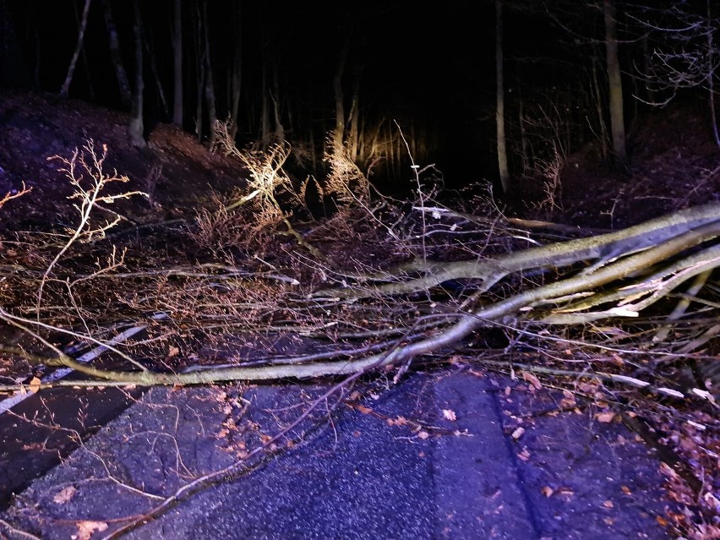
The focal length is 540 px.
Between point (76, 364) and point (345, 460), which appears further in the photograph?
point (76, 364)

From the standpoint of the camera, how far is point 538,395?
471cm

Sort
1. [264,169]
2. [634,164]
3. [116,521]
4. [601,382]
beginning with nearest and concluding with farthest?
[116,521] → [601,382] → [264,169] → [634,164]

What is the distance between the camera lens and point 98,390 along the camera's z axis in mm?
4820

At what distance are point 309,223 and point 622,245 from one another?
9.26 m

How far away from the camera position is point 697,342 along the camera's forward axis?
4938 millimetres

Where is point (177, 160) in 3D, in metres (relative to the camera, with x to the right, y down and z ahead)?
(-6.29, -3.75, 18.52)

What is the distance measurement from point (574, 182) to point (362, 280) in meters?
13.5

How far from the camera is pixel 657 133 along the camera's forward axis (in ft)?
53.4

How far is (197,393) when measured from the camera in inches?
187

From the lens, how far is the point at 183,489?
3396 millimetres

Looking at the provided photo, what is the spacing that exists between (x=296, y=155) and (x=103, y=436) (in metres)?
25.1

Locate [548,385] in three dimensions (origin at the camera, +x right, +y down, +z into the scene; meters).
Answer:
(1.70, 1.04, 4.86)

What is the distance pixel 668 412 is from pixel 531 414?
3.51ft

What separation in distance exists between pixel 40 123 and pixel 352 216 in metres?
8.90

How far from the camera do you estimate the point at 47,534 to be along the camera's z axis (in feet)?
10.2

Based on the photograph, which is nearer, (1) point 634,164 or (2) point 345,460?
(2) point 345,460

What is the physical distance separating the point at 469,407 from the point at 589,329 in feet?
5.53

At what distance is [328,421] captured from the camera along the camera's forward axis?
4375 mm

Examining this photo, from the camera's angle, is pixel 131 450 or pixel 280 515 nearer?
pixel 280 515

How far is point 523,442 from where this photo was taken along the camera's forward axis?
4.01 m

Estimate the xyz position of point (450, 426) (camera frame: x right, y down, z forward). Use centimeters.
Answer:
(72, 123, 425)

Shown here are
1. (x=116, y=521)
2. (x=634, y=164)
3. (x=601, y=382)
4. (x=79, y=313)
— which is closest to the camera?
(x=116, y=521)
